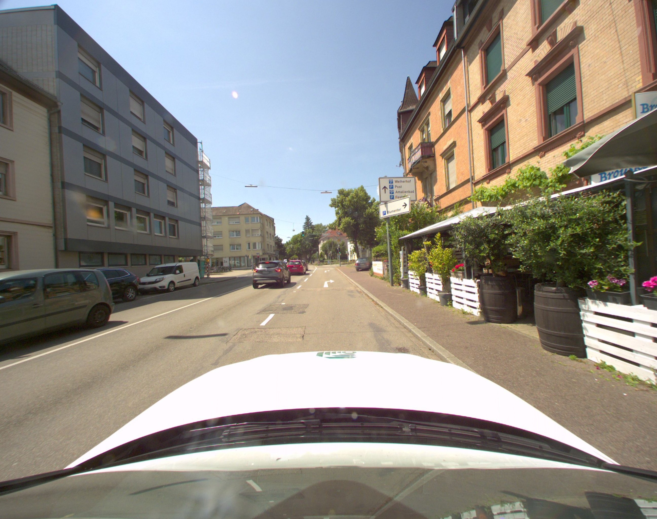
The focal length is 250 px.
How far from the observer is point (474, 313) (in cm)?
565

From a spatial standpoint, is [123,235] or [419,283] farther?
[123,235]

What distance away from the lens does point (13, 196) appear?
1058cm

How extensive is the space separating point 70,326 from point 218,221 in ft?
173

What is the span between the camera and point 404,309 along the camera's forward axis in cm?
702

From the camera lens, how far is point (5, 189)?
10512 millimetres

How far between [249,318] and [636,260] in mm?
8832

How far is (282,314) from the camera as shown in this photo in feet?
22.9

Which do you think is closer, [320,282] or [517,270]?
[517,270]

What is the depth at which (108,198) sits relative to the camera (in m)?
14.7

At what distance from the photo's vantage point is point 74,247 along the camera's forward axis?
12.6m

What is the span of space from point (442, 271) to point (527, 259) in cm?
317

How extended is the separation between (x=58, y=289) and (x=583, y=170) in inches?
412

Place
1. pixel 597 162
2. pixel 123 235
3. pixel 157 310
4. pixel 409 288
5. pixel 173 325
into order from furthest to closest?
pixel 123 235, pixel 409 288, pixel 157 310, pixel 173 325, pixel 597 162

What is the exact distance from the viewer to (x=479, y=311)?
5499 millimetres

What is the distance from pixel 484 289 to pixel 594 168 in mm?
2553

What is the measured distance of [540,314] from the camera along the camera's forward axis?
3.54 m

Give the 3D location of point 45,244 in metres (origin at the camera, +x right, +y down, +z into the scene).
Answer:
(-13.65, -0.63, 11.68)

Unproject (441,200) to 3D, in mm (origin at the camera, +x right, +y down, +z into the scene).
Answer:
(6522, -3417, 14723)

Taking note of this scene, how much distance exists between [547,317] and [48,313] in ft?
30.7

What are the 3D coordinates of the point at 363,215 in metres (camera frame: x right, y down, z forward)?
(4.49, -6.12, 36.18)

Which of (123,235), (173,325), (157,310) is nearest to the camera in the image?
(173,325)

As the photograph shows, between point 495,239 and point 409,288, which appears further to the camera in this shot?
point 409,288
